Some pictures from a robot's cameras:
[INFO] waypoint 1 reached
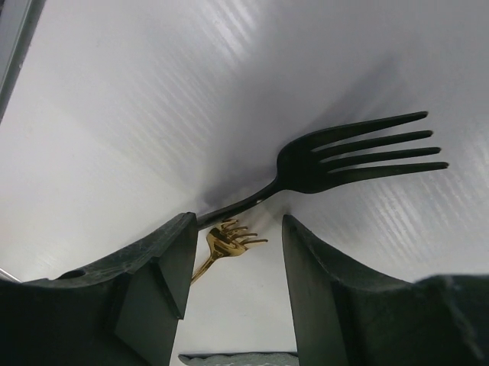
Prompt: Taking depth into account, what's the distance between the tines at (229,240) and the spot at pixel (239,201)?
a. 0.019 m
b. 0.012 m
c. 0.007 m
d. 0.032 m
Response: d. 0.032 m

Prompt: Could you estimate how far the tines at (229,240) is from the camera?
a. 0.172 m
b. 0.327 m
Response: a. 0.172 m

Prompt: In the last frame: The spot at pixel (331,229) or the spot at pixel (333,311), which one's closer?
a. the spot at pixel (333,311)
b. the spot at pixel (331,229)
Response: a. the spot at pixel (333,311)

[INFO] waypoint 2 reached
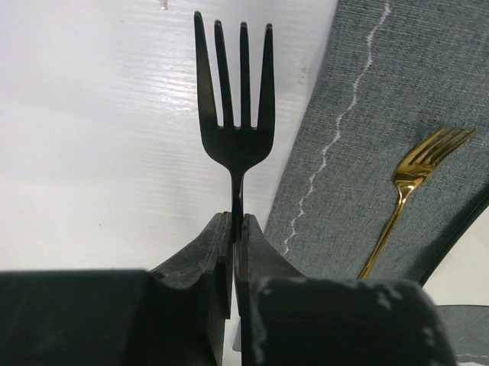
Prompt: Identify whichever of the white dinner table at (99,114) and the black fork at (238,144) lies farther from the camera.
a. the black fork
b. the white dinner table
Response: b. the white dinner table

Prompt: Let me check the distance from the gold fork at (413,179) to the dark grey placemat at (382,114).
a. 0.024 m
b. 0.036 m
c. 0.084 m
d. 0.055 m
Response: d. 0.055 m

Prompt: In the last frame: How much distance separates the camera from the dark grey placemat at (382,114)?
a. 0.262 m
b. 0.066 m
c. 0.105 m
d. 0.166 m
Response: d. 0.166 m

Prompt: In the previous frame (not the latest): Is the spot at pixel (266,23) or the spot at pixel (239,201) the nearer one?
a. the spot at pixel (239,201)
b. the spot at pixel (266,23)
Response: b. the spot at pixel (266,23)

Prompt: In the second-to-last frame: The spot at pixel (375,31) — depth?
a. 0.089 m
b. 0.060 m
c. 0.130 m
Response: a. 0.089 m

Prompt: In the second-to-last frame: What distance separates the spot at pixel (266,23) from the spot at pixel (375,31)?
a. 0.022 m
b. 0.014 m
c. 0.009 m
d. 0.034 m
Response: d. 0.034 m

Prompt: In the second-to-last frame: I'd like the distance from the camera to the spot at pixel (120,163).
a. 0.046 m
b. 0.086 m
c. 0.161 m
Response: c. 0.161 m

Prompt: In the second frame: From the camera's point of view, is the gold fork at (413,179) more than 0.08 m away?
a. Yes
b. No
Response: a. Yes

